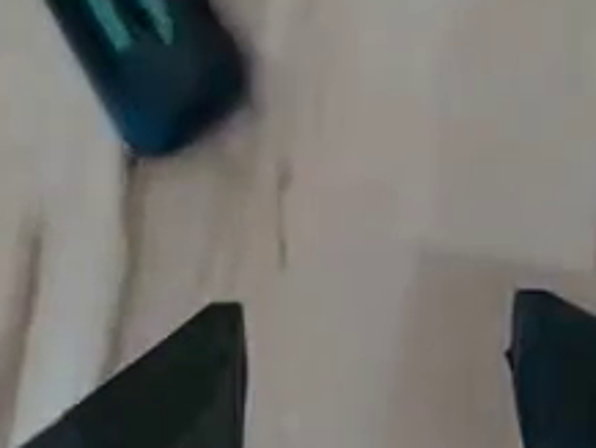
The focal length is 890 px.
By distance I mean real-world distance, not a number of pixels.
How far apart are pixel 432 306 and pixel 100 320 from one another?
94 mm

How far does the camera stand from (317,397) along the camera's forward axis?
22.5 centimetres

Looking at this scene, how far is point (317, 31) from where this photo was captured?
23.4 centimetres

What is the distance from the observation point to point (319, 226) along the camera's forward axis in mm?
229

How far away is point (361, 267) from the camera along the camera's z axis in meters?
0.224

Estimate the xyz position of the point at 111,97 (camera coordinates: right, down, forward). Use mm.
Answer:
(-51, -35, 242)

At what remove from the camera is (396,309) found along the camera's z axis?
0.220m

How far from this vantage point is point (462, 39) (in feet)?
0.722

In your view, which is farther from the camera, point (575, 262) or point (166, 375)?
point (575, 262)

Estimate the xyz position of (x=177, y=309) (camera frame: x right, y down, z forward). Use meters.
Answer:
(-0.033, 0.023, 0.241)

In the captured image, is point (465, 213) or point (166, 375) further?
point (465, 213)

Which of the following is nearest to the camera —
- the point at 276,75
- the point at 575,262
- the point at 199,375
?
the point at 199,375

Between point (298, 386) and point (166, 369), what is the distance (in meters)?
0.147

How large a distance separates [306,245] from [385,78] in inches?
1.86

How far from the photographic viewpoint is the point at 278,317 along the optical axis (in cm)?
23.0

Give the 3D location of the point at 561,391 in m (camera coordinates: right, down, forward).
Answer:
(0.026, 0.016, 0.088)

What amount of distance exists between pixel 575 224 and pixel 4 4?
0.596 feet

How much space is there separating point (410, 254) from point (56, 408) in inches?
4.32

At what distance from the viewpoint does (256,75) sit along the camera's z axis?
23.9 cm

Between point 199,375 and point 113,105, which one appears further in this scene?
point 113,105

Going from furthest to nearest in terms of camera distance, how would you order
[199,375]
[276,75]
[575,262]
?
[276,75]
[575,262]
[199,375]

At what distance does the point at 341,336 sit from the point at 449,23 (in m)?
0.083

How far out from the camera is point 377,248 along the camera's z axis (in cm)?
22.3
